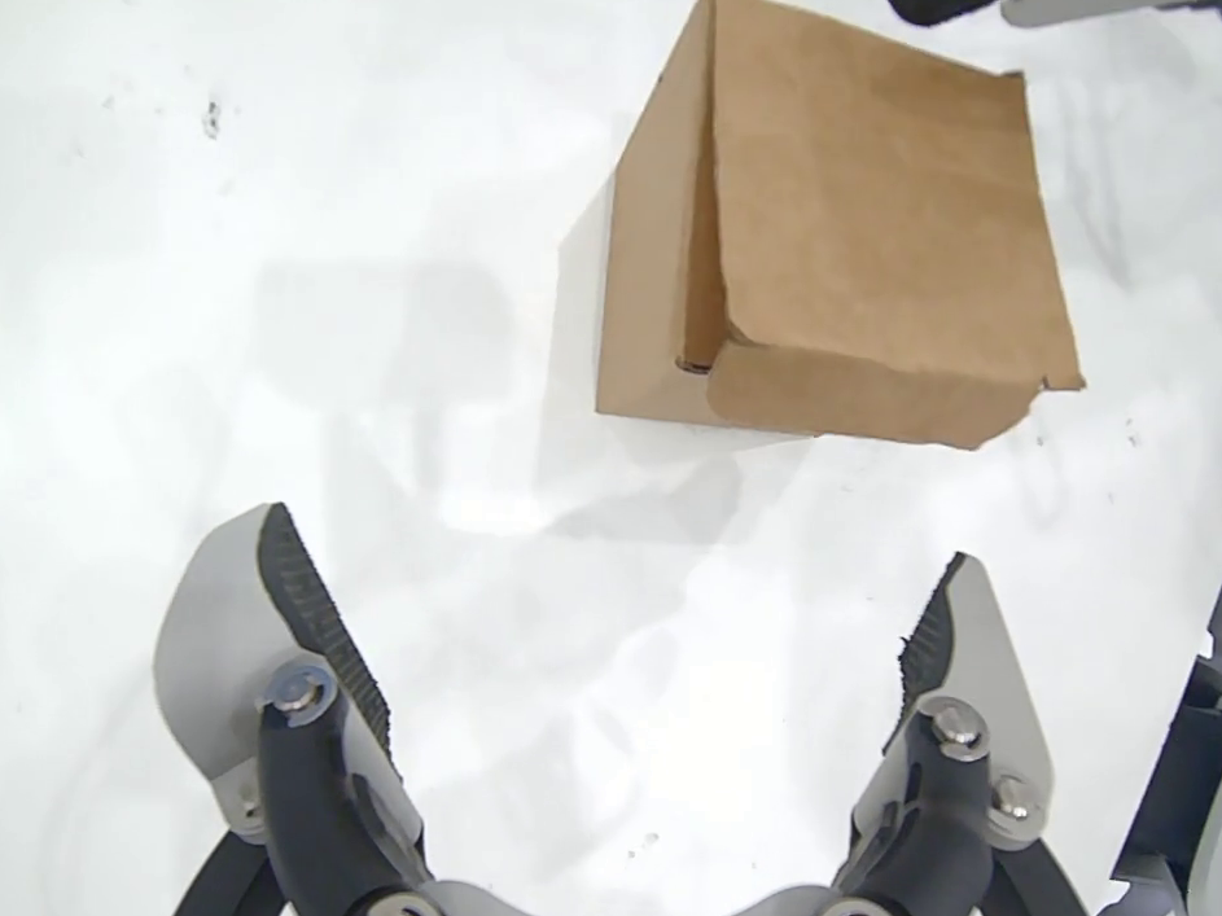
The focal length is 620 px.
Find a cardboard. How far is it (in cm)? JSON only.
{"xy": [830, 248], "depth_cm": 11.6}
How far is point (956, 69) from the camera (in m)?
0.13
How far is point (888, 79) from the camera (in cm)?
12.7
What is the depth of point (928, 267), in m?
0.12
